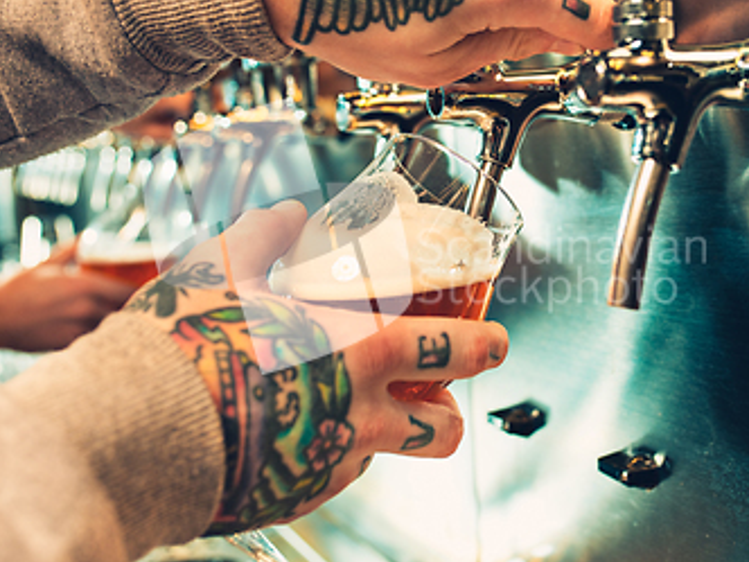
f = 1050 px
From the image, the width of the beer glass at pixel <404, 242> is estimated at 4 inches.
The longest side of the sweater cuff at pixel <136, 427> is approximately 3 inches.
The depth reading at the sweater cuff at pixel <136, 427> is 14 inches.
